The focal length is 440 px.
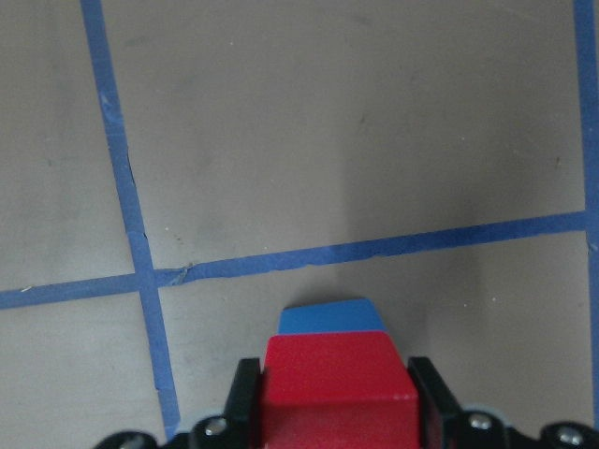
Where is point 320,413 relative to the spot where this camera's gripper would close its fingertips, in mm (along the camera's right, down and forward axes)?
(-6, -1, -30)

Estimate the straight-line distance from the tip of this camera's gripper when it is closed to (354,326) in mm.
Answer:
44

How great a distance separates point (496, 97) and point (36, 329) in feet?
0.881

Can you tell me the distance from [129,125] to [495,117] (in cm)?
18.3

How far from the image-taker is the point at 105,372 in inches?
9.35

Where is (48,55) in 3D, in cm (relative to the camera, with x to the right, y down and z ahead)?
(-12.5, -8.4, 21.4)

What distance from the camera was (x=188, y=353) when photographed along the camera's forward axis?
0.236 m

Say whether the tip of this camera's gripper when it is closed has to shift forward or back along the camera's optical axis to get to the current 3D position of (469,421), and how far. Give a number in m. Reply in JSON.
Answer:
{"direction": "back", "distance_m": 0.050}

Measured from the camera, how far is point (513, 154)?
0.720 feet

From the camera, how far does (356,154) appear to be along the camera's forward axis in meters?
0.220

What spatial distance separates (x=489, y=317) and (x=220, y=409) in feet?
0.505

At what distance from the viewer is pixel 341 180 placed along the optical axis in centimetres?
22.2

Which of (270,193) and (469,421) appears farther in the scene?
(270,193)

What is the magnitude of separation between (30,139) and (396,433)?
216 mm

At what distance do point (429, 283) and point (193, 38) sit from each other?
17.2 centimetres

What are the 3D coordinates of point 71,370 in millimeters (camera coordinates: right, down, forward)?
(-126, 80, 238)

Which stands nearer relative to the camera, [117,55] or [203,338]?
[117,55]

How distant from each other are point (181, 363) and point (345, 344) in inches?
4.36

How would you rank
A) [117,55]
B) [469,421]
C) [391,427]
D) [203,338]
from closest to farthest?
1. [469,421]
2. [391,427]
3. [117,55]
4. [203,338]

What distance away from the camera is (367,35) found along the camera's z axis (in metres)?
0.212

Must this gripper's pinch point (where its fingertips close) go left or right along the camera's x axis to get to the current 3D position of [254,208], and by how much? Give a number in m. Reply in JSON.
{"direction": "left", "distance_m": 0.036}

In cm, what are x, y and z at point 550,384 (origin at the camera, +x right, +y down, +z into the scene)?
(13.6, 8.8, 23.7)

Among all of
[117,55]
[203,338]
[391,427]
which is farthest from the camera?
[203,338]

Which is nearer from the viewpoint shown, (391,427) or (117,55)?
(391,427)

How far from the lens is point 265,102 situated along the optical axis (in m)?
0.217

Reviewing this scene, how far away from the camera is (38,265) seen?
9.03 inches

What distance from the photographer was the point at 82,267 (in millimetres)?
229
